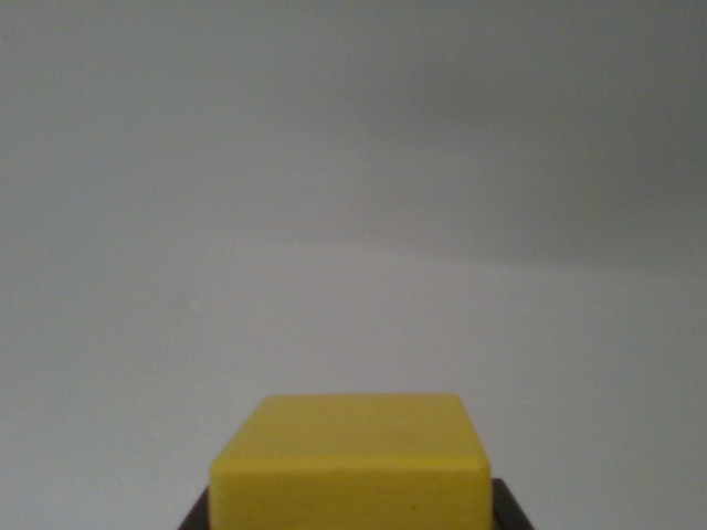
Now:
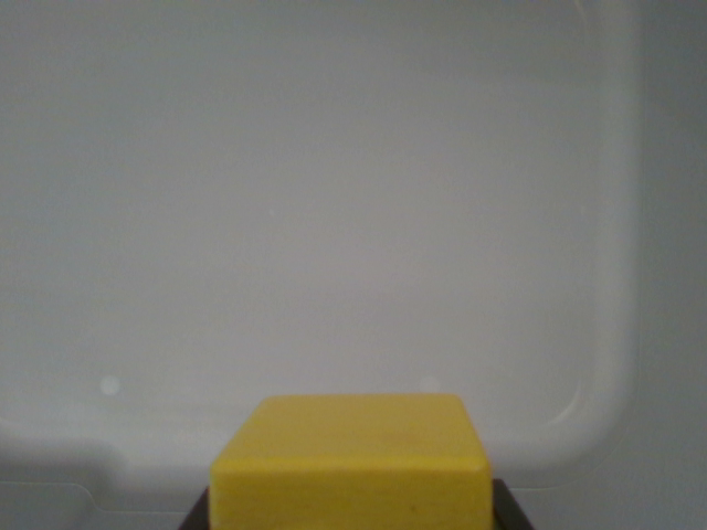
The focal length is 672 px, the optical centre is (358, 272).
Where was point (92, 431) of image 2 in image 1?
out of view
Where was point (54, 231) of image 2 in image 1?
out of view
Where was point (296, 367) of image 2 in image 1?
out of view
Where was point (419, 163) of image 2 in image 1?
[449, 225]
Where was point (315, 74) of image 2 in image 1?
[271, 66]
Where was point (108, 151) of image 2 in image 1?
out of view
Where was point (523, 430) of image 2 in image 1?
out of view
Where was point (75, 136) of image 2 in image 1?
out of view
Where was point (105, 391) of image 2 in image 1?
out of view
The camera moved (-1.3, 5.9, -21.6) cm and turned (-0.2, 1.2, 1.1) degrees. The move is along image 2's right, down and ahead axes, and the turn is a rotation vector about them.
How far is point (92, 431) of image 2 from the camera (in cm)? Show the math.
Same point in image 1: out of view, so can't triangulate
Estimated depth ≈ 52.9 cm
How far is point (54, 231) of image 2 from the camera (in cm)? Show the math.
Same point in image 1: out of view, so can't triangulate
Estimated depth ≈ 52.4 cm
